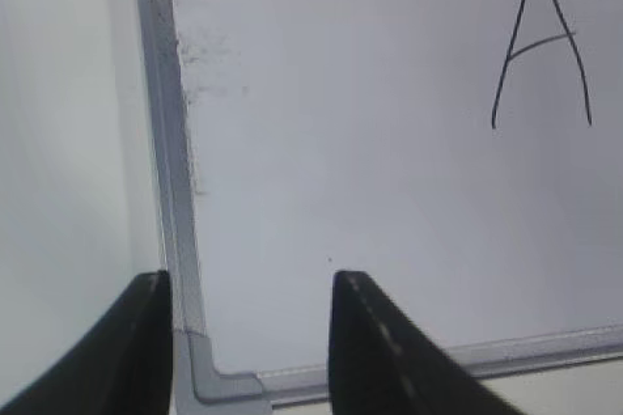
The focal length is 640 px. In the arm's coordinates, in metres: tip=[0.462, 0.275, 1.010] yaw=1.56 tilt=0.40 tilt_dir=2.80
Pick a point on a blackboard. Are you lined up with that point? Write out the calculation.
Blackboard: at (166, 117)
Spot straight below the gripper: (191, 222)
Gap right in the picture ≈ -0.013 m
Gap up in the picture ≈ 0.053 m
Picture right, in the arm's axes = (cos(yaw), sin(yaw)) = (cos(1.56), sin(1.56)) = (0.011, 1.000)
Picture up, in the arm's axes = (-sin(yaw), cos(yaw)) = (-1.000, 0.011)
Move = gap right * picture right + gap up * picture up = -0.013 * (0.011, 1.000) + 0.053 * (-1.000, 0.011) = (-0.053, -0.012) m
Target = tip + move = (0.462, 0.275) + (-0.053, -0.012) = (0.409, 0.263) m
Distance to move = sqrt((-0.053)^2 + (-0.012)^2) = 0.054 m
Lined up (within 0.02 m)? 0.054 >= 0.02, so no
